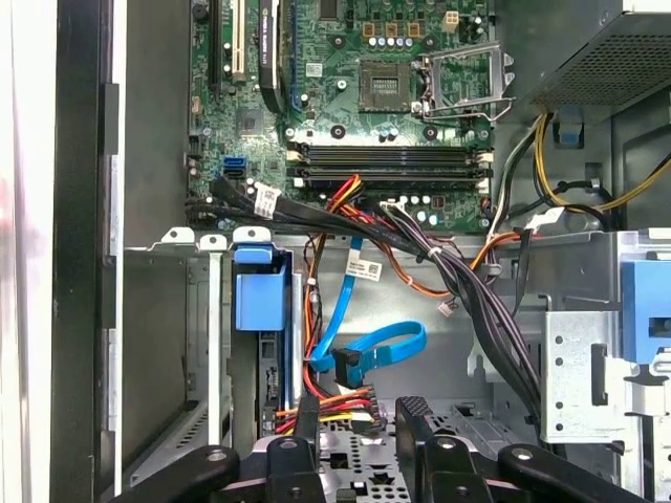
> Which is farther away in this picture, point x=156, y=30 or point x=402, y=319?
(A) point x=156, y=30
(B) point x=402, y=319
B
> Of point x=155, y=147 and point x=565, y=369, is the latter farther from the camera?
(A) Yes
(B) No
B
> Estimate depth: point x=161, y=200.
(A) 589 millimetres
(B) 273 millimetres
B
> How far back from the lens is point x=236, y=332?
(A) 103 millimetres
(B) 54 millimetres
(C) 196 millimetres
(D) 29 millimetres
C
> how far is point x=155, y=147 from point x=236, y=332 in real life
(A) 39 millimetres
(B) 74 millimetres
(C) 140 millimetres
C
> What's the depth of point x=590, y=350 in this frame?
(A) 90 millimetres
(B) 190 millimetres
B
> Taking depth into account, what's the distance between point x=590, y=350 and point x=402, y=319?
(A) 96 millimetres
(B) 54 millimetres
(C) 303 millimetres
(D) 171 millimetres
D
